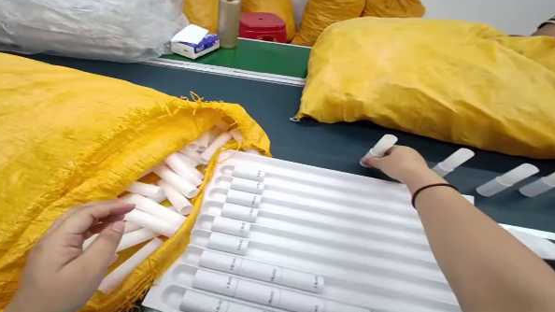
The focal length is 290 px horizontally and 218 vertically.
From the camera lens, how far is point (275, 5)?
6.078ft

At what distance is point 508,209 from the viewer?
592mm

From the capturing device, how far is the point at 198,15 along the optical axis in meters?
1.608

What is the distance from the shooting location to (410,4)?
203.1cm

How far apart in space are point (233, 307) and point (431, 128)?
1.811ft

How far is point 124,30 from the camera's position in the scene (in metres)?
0.593

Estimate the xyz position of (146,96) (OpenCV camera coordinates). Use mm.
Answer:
(-259, -155, 535)

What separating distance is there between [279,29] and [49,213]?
5.560ft

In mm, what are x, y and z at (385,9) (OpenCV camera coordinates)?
(759, -1398, 2090)

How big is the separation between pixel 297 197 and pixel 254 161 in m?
0.105

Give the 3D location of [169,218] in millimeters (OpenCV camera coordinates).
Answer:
(-148, 110, 393)

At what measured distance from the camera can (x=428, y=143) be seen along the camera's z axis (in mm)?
711

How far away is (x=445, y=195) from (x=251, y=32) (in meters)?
1.523

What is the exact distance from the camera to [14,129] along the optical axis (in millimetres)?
402

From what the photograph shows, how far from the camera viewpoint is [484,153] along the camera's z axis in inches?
28.41

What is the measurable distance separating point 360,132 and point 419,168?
242 mm

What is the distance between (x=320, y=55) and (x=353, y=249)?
52.5 cm

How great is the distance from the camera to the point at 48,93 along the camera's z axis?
0.455 m
